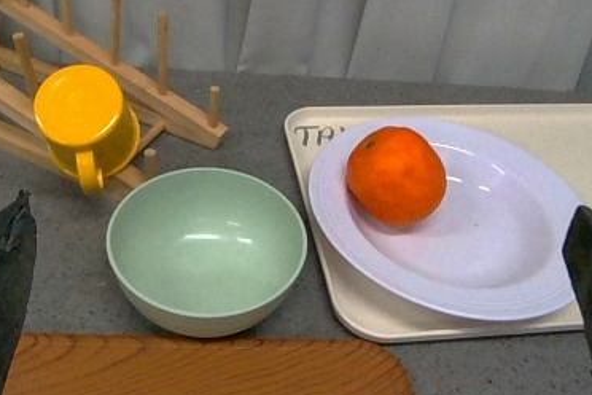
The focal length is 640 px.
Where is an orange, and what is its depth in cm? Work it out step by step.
Pixel: (393, 169)
Opposite edges: (362, 140), (433, 211)
Span in the image = √((433 − 362)² + (211 − 140)²) = 100 px
Actual span ≈ 7.7 cm
Distance from the camera = focal length × actual span / span in the image = 640 × 7.7 / 100 = 49.3 cm
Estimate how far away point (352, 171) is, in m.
0.509
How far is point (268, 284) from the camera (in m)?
0.450
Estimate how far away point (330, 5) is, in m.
0.689
